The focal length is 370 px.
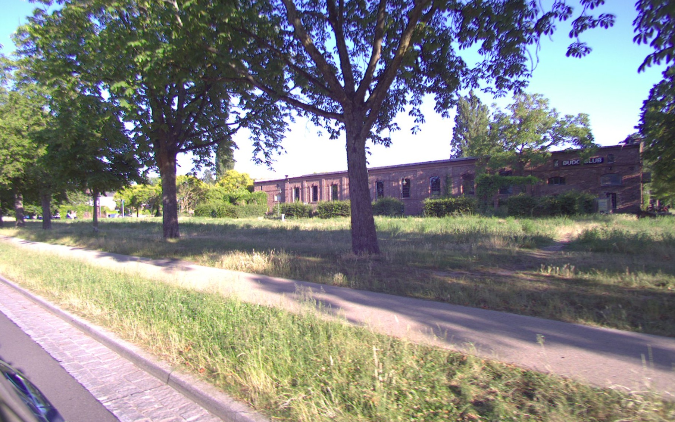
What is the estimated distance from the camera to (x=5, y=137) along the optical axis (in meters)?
23.3

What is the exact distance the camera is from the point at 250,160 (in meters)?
17.5

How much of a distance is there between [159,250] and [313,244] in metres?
5.34

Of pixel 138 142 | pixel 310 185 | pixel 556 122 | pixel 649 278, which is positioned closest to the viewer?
pixel 649 278

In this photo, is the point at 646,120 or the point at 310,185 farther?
the point at 310,185

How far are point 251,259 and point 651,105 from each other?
2942 cm

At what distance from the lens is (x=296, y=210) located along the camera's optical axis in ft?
144

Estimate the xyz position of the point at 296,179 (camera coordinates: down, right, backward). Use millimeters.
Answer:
(-5353, -7036, -63746)

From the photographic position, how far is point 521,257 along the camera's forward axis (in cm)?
878

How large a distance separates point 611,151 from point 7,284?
45041mm

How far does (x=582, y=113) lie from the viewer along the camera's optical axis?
3647cm

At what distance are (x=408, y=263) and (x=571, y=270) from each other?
2855 millimetres

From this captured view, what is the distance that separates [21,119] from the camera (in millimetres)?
26133

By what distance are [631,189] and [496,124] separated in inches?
528

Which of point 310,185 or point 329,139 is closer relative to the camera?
point 329,139

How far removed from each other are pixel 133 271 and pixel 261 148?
30.2ft

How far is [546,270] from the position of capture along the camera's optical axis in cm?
704

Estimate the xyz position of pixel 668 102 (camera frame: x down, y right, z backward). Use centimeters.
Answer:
(-700, 2195, -2547)

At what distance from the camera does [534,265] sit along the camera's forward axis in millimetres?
7747

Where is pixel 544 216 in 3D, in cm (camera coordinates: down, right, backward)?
(34, 1485, -2735)

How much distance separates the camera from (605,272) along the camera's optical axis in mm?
6514

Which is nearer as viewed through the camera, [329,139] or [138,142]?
[329,139]

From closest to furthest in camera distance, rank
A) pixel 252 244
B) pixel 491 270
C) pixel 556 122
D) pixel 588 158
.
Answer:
pixel 491 270, pixel 252 244, pixel 588 158, pixel 556 122
